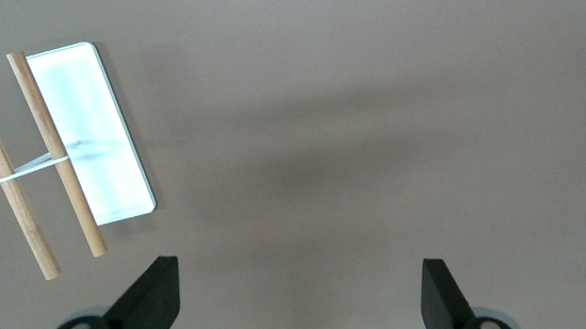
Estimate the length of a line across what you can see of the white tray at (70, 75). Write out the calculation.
Actual size: about 24.0 cm
Opposite edges: (59, 48), (126, 217)
Apparent size = sqrt((126 - 59)^2 + (217 - 48)^2) = 182 px
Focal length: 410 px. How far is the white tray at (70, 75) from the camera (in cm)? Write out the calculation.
Distance = focal length * actual size / apparent size = 410 * 24.0 / 182 = 54.1 cm
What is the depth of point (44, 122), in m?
0.44
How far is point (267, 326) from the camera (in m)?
0.63
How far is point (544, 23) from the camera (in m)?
0.53
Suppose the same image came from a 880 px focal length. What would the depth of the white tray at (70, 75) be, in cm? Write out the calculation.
Distance = focal length * actual size / apparent size = 880 * 24.0 / 182 = 116.0 cm
